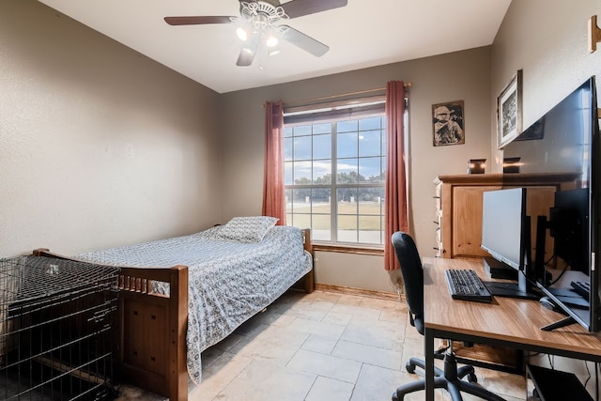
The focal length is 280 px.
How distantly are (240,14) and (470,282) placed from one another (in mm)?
2103

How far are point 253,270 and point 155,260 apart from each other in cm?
74

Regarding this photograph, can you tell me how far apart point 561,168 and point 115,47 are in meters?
3.47

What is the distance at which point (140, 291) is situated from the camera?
5.35 ft

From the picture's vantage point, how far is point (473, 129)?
9.25 ft

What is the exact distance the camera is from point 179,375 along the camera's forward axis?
1521mm

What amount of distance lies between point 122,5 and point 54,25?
59cm

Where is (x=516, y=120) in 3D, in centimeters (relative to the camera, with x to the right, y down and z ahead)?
(158, -59, 203)

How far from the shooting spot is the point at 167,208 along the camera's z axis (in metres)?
3.20

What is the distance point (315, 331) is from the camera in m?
2.42

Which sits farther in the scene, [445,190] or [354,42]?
[354,42]

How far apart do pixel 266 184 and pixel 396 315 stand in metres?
2.12

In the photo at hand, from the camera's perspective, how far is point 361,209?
3.42m

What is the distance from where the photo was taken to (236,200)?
3951mm

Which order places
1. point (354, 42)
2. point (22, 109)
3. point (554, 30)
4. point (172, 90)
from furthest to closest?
point (172, 90) → point (354, 42) → point (22, 109) → point (554, 30)

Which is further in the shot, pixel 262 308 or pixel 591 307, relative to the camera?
pixel 262 308

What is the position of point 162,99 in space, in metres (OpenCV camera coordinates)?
(-1.57, -1.16, 3.15)

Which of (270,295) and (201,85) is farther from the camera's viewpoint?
(201,85)

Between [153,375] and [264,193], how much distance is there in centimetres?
235

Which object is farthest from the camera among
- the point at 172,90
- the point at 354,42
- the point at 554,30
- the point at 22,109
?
the point at 172,90

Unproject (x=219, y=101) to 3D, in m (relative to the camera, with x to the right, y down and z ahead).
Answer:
(-1.18, -1.43, 4.02)

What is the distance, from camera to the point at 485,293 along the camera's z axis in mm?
1247

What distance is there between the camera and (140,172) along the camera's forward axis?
2.88 meters
